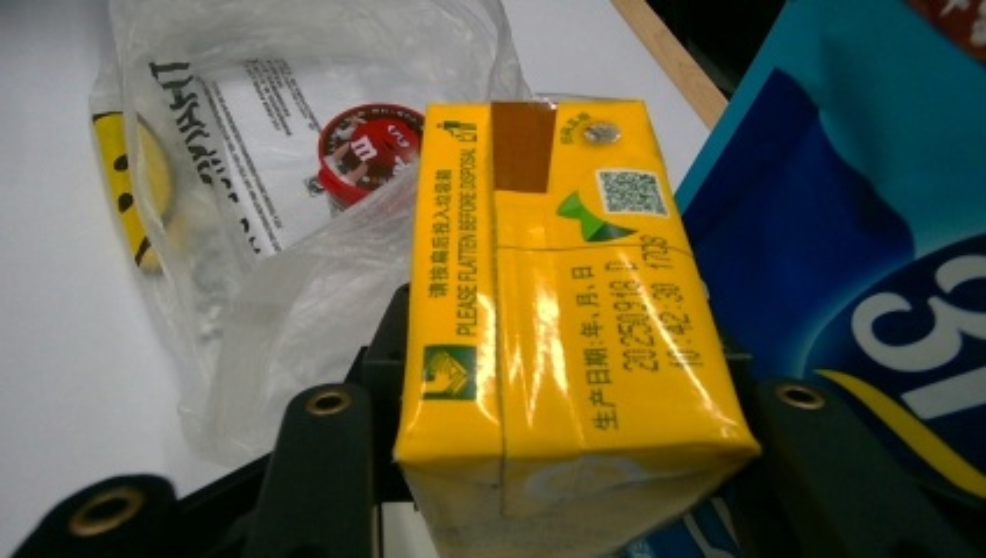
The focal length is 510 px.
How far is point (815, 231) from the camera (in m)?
0.107
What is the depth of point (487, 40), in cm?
31.6
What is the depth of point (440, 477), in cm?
6.7
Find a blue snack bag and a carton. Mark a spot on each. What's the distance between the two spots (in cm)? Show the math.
Blue snack bag: pixel (838, 233), depth: about 10.3 cm
Carton: pixel (559, 303), depth: about 7.3 cm
Offset in the image plane: about 6.2 cm
Depth offset = 10.3 - 7.3 = 3.0 cm
Total distance = sqrt(offset in the image plane^2 + depth offset^2) = sqrt(6.2^2 + 3.0^2) = 6.9 cm
